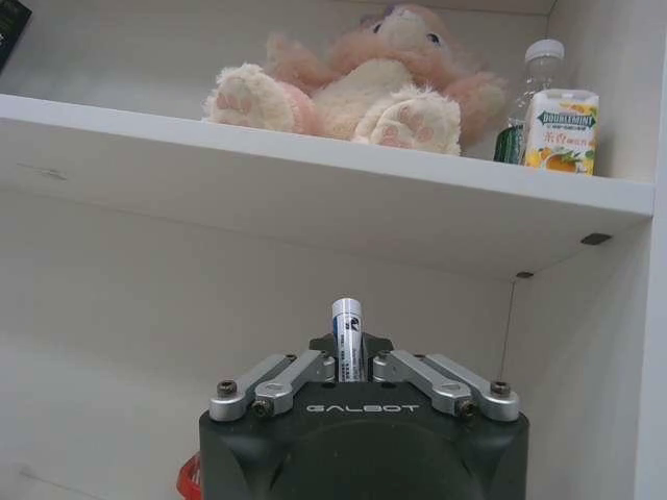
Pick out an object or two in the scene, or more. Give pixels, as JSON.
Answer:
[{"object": "small white-and-blue pen", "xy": [346, 334]}]

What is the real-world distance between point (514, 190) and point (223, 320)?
1.180 feet

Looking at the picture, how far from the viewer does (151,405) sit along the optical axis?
1.539 ft

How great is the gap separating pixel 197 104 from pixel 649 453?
552 mm

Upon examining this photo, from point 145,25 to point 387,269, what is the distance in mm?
484

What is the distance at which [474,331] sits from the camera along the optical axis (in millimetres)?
436

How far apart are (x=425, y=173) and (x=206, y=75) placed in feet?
1.408

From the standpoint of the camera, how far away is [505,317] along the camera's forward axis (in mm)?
433

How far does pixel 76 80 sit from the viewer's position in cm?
57.5

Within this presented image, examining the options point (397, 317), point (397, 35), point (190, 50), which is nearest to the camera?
point (397, 35)

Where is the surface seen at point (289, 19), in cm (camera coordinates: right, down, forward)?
(-5.3, -30.9, 53.7)

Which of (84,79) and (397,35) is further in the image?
(84,79)

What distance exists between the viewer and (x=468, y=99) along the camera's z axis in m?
0.346

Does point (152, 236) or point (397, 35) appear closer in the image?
point (397, 35)

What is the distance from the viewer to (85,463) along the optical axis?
470mm

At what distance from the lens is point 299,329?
0.462 m

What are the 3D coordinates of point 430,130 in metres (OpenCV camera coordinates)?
(0.063, -0.076, 0.253)

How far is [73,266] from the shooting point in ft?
1.697
